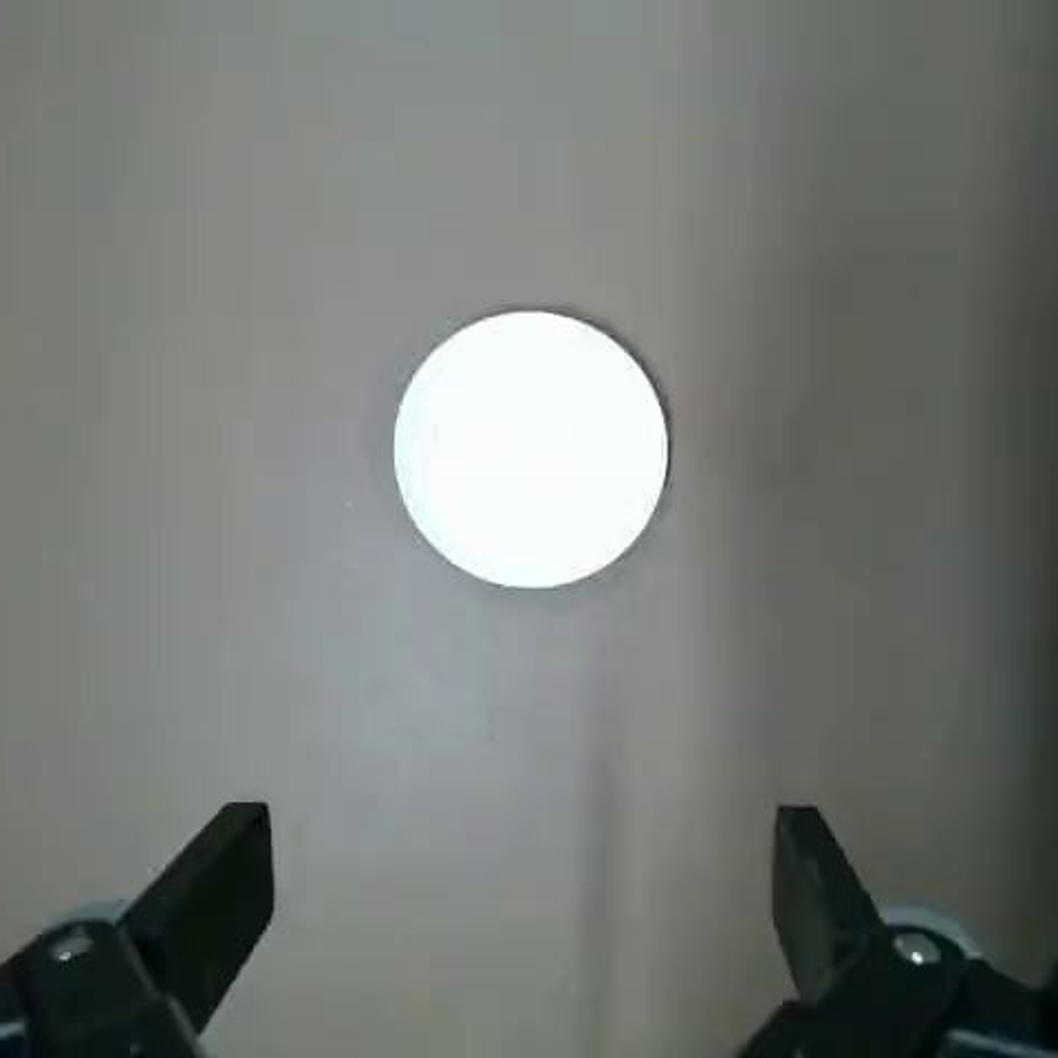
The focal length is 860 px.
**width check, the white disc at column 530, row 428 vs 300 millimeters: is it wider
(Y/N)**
N

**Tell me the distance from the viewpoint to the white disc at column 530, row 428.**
roughly 593 millimeters

